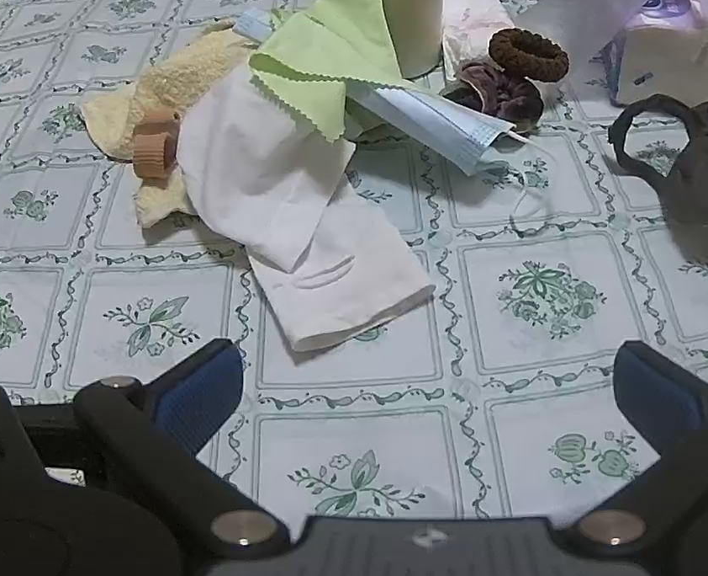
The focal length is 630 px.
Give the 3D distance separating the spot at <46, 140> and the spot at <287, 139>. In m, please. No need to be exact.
Looks like 0.20 metres.
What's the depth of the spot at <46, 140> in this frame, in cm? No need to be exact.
Depth: 40 centimetres.
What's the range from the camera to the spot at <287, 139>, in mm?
322 millimetres, roughly.
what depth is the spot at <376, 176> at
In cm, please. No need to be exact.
36 centimetres, roughly.
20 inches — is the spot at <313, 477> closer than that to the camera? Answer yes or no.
Yes
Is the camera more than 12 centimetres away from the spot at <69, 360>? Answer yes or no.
Yes
